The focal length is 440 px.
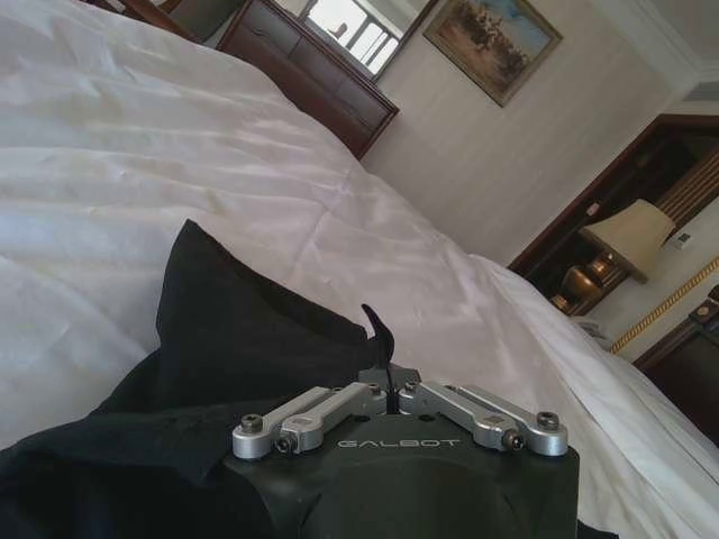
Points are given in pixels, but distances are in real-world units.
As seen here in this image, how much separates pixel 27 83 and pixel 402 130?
126.30 inches

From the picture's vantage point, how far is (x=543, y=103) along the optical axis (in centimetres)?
329.8

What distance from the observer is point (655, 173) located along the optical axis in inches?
128.33

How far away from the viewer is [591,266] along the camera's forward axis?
242.7cm

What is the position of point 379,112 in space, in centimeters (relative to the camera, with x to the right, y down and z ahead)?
(11.6, -106.7, 289.4)

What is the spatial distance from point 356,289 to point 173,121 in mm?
307

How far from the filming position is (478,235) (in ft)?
12.037

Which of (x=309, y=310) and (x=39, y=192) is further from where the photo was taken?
(x=309, y=310)

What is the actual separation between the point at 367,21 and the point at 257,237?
317.5 cm

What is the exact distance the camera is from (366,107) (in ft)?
9.457

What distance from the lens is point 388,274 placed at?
2.154ft

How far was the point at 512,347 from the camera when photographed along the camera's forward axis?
0.840m

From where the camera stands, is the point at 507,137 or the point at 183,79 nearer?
the point at 183,79

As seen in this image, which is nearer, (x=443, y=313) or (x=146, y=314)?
(x=146, y=314)

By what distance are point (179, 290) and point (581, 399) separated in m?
0.923

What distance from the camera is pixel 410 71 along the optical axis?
3226mm

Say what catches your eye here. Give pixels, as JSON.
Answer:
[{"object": "black fabric", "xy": [226, 338]}]

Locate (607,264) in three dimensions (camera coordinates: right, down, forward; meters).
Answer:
(1.332, -0.062, 2.391)
